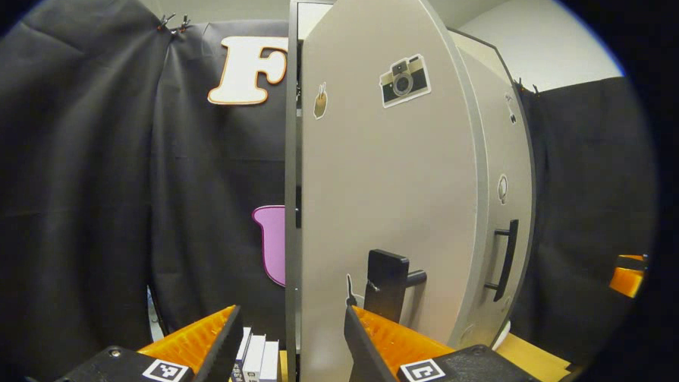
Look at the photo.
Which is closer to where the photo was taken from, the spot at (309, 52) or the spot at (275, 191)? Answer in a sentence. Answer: Of the spot at (309, 52) and the spot at (275, 191), the shallower in depth is the spot at (309, 52).
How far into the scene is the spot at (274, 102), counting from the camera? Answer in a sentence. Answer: The range from the camera to the spot at (274, 102) is 63.8 cm.
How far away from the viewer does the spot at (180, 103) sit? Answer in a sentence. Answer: The range from the camera to the spot at (180, 103) is 56.4 cm.
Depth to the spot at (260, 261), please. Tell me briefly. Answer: The spot at (260, 261) sits 65.8 cm from the camera.
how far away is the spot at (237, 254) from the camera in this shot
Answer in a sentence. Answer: The spot at (237, 254) lies at roughly 63.7 cm from the camera.
